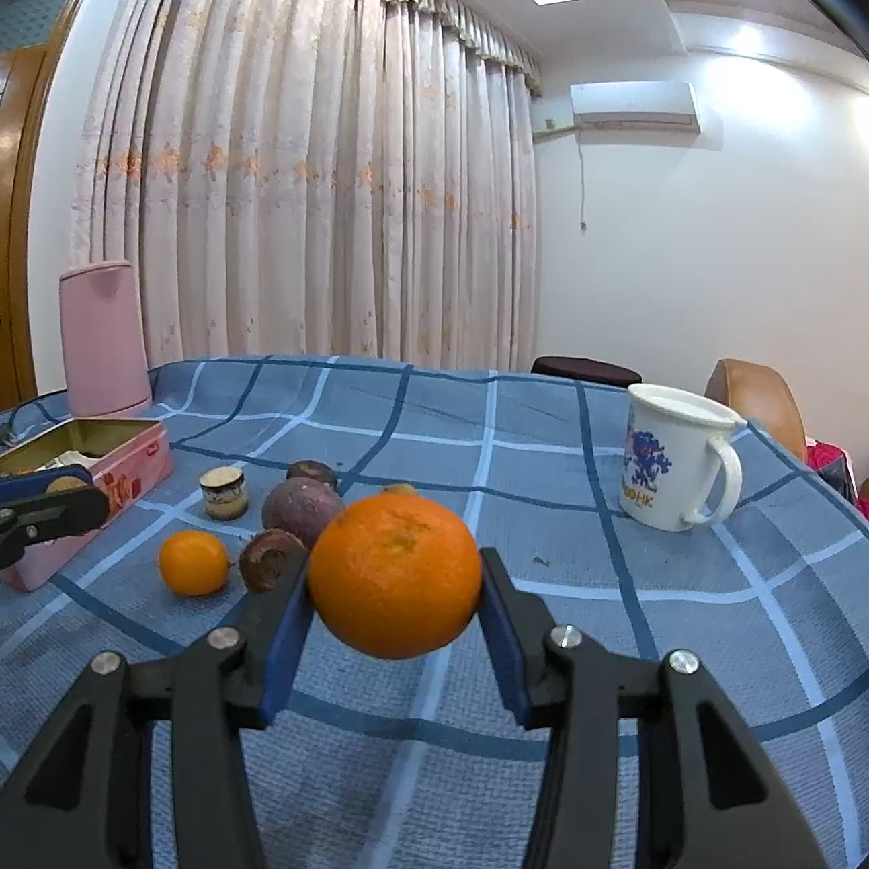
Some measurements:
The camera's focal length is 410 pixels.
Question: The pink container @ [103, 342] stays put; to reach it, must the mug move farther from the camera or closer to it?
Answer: Farther

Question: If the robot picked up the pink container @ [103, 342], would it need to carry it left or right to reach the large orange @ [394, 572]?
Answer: Right

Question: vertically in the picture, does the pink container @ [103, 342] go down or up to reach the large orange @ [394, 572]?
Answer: Down

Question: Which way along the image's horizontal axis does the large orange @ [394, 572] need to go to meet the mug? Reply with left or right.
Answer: Right

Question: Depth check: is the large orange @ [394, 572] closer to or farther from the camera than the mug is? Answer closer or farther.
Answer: Closer

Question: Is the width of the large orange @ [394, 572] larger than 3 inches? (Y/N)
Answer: N

